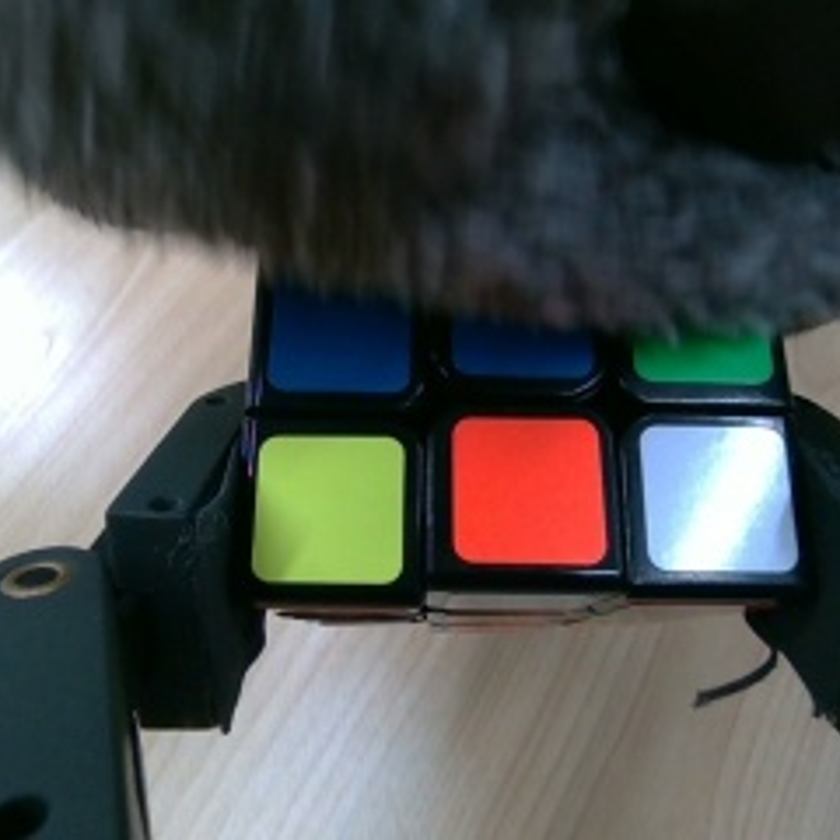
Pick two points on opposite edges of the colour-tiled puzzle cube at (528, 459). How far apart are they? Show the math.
Physical size ≈ 4.9 cm
Endpoints: (245, 451), (791, 468)
Size in the image = √((791 - 245)² + (468 - 451)²) = 546 px
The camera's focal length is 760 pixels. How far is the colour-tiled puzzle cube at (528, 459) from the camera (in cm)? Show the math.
Distance from the camera = focal length · physical size / size in the image = 760 · 4.9 / 546 = 6.8 cm
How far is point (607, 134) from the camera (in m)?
0.068
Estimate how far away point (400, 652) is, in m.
0.175
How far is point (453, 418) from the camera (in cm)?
6.8
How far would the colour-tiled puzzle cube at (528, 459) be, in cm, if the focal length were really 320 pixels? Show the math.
Distance from the camera = focal length · physical size / size in the image = 320 · 4.9 / 546 = 2.9 cm
